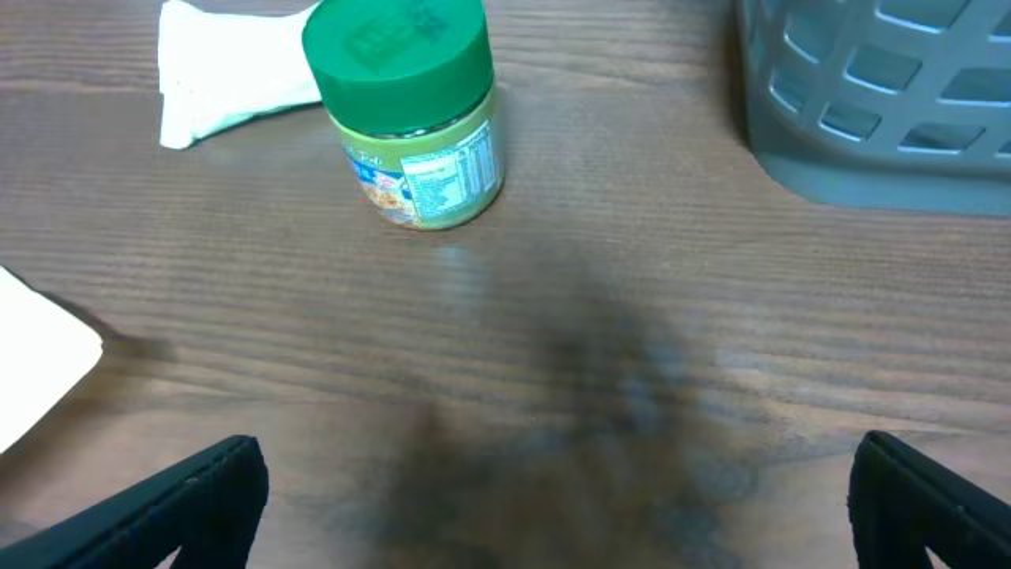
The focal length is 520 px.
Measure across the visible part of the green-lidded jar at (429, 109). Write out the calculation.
Physical span ~ 6.2 cm
Edge pixels: (333, 120), (496, 102)
Span in pixels = sqrt((496 - 333)**2 + (120 - 102)**2) = 164 px
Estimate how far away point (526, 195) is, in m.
0.24
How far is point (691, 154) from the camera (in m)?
0.25
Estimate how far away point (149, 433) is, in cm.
19.5
